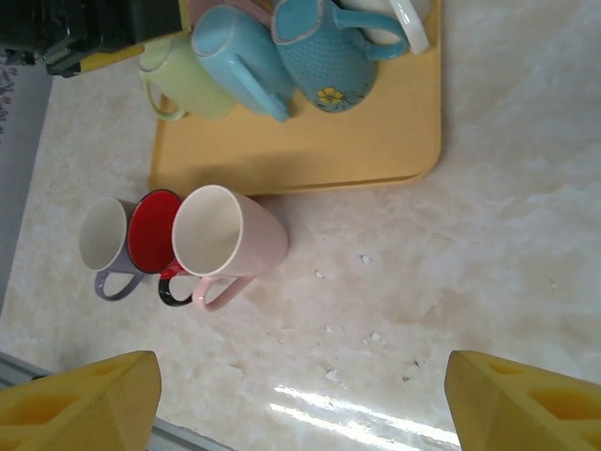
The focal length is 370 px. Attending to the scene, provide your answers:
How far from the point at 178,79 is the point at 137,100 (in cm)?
21.0

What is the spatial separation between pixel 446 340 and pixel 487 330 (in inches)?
1.34

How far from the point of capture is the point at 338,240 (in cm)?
37.6

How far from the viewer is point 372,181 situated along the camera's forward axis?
1.181 ft

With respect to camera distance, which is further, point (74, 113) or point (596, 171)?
point (74, 113)

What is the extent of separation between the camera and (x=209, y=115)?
0.469m

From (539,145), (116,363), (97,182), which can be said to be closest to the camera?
(116,363)

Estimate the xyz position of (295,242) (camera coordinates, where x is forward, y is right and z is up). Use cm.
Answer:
(39.9, -0.6, -1.4)

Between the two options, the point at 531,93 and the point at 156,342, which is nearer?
the point at 531,93

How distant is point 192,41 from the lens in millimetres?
372

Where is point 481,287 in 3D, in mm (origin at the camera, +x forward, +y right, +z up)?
(308, 151, -49)

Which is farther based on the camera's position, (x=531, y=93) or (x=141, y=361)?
(x=531, y=93)

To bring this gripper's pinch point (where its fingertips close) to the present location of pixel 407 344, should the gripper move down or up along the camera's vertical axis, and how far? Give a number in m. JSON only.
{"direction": "down", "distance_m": 0.067}

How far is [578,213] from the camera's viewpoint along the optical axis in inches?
11.22

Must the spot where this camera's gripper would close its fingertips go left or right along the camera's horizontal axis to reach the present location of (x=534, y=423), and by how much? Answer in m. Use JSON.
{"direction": "right", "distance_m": 0.038}

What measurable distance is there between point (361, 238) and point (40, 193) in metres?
0.614

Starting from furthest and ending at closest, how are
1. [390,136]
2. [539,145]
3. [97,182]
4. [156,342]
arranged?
[97,182] > [156,342] > [390,136] > [539,145]

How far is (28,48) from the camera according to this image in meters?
0.219

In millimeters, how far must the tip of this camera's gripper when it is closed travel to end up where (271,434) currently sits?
331

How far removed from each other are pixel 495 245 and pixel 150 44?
16.00 inches

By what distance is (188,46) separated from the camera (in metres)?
0.398

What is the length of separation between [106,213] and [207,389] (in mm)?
240

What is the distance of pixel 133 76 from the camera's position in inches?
23.27

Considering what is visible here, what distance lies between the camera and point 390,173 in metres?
0.359

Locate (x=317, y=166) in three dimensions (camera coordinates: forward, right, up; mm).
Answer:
(398, 18, 67)

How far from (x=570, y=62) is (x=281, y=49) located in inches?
9.61

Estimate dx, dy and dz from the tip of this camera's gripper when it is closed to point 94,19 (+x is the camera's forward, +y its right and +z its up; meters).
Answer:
(0.119, -0.121, 0.158)
